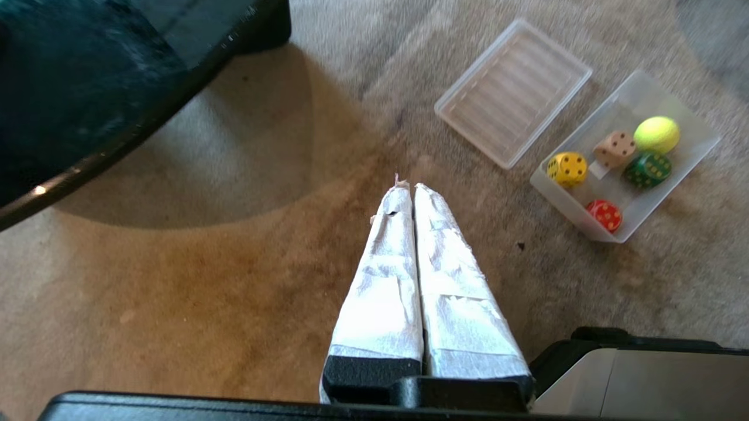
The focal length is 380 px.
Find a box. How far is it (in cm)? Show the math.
Pixel: (696, 146)
Opposite edges: (567, 219), (679, 99)
Size in the image = √((679 - 567)² + (219 - 99)²) = 164 px
True size ≈ 27.8 cm
Depth = focal length · true size / size in the image = 380 · 27.8 / 164 = 64.4 cm
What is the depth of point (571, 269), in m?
0.671
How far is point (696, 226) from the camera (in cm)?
68.5
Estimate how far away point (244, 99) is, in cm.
74.1
